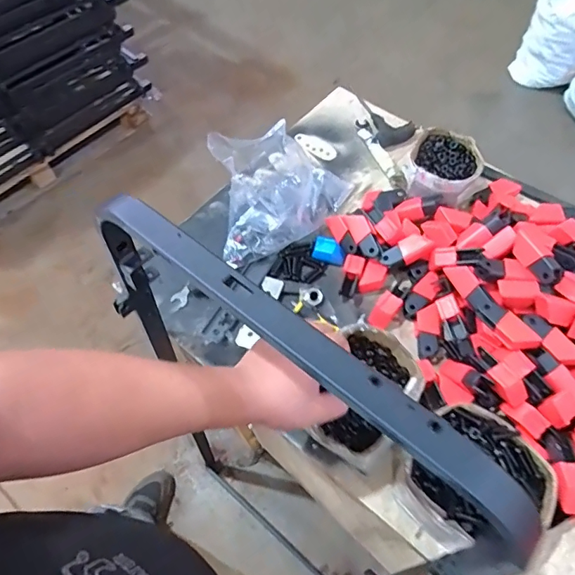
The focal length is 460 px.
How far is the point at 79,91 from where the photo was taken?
6.015 ft

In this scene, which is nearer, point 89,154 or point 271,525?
point 271,525

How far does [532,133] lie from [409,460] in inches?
91.69

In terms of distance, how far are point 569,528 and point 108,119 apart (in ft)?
6.85

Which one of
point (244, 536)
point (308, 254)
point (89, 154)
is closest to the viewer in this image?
point (308, 254)

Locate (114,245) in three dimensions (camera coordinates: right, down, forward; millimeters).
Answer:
(-193, -47, 519)

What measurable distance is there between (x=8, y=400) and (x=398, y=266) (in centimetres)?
57.2

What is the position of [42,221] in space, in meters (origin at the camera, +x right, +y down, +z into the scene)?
(-0.945, -0.254, 1.798)

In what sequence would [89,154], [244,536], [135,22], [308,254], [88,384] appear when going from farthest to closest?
[135,22], [89,154], [244,536], [308,254], [88,384]

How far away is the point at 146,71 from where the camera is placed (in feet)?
8.44

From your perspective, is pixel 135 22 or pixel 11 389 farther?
pixel 135 22

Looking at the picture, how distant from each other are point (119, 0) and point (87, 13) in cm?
13.6

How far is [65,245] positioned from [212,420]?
5.003ft

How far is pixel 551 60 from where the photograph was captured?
2186 millimetres

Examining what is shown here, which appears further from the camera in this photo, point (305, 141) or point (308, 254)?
point (305, 141)

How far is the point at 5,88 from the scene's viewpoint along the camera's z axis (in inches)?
63.27

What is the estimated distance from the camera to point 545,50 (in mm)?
2159

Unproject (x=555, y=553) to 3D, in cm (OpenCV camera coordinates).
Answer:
(32.4, 32.1, 55.9)

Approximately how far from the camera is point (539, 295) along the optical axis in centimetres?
63.6

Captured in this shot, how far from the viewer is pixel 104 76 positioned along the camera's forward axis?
73.66 inches

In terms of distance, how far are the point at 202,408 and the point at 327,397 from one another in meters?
0.13

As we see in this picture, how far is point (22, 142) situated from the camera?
178.1cm

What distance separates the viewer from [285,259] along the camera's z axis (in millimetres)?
770
